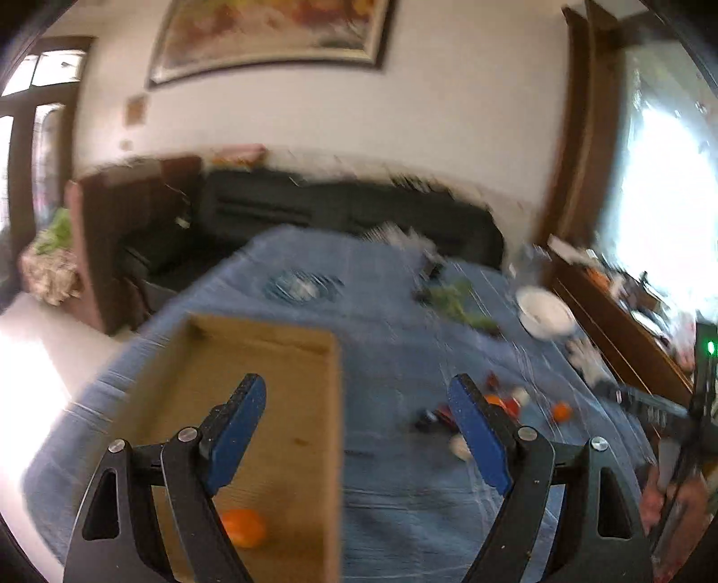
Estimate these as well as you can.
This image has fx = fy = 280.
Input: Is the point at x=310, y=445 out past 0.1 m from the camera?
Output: yes
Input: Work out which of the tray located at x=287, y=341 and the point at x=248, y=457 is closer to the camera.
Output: point at x=248, y=457
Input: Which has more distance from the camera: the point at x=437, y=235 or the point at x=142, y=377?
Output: point at x=437, y=235
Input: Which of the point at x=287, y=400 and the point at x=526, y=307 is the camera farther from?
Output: point at x=526, y=307
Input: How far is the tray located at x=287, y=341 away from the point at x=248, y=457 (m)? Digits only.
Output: 0.161
